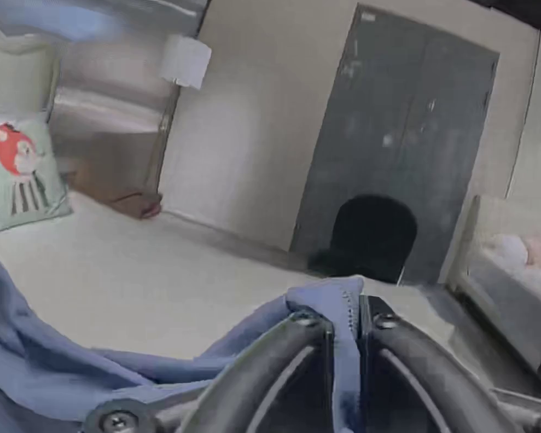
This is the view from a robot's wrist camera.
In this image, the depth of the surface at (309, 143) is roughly 2.597 m.
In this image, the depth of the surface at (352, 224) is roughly 1.813 m.
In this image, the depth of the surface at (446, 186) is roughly 2.464 m.
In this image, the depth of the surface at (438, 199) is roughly 2.507 m.
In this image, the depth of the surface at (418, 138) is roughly 2.416 m.
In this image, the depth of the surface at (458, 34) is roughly 2.099 m.
